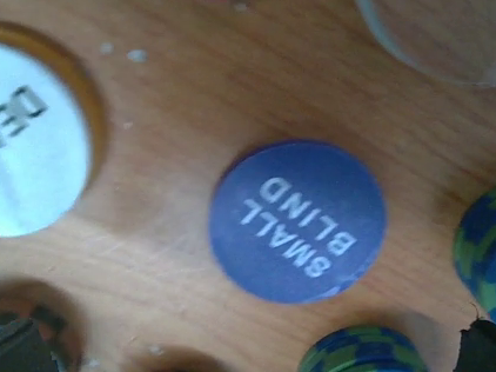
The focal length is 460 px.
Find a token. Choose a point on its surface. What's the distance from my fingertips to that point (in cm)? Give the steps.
Where the fingertips would meet: at (251, 344), depth: about 9.5 cm
Token: at (299, 216), depth: about 11.9 cm
Forward = object depth - fingertip depth = 11.9 - 9.5 = 2.4 cm
Right of the fingertips: about 1.3 cm
Down from the fingertips: about -2.5 cm
Distance = sqrt(forward^2 + right^2 + down^2) = sqrt(2.4^2 + 1.3^2 + (-2.5)^2) = 3.7 cm
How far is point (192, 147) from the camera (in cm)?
11.5
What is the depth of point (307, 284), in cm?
12.6
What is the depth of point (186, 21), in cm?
10.4
